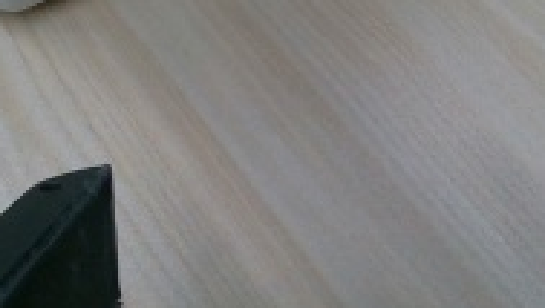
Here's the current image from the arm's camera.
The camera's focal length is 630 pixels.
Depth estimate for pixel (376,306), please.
Roughly 14.1cm.
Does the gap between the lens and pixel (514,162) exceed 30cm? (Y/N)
N
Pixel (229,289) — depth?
About 14.4cm.
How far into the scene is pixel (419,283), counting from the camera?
14.3cm or so.
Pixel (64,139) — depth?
Roughly 16.2cm from the viewpoint.
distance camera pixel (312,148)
About 15.8cm from the camera.
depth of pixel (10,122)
About 16.5cm from the camera.
